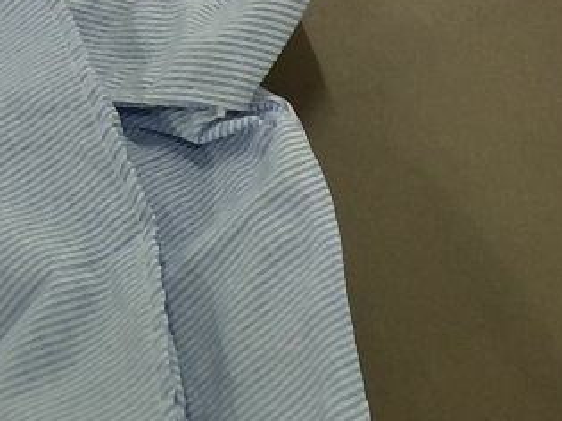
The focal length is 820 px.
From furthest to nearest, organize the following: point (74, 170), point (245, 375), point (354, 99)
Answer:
point (354, 99) → point (74, 170) → point (245, 375)

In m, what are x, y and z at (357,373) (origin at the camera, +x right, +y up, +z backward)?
(0.019, -0.040, -0.201)

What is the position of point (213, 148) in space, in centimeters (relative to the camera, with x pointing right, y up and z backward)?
(-2.1, 1.9, -26.1)

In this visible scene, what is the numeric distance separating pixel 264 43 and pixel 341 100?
0.037m

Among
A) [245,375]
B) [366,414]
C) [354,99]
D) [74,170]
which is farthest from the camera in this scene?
[354,99]

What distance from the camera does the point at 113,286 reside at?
230 mm

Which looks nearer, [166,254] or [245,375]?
[245,375]

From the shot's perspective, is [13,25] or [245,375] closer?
[245,375]

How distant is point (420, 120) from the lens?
27.2 cm

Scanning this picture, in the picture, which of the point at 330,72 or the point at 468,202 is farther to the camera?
the point at 330,72

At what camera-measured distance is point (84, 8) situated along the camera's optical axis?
0.281 metres

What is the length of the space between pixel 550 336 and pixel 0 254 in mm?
161

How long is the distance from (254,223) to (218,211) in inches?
0.59

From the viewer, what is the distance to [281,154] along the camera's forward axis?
24.7 cm

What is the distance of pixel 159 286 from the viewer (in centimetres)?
22.5

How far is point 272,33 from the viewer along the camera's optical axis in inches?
10.19

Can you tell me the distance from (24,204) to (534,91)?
0.535 feet

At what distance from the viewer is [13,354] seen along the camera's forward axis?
228 millimetres

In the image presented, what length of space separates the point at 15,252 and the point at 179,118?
6.5 cm

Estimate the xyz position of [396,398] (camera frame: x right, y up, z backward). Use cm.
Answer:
(3.4, -5.6, -24.2)

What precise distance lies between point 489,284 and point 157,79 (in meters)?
0.121

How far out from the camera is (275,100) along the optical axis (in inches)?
10.04

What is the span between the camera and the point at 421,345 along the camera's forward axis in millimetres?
246
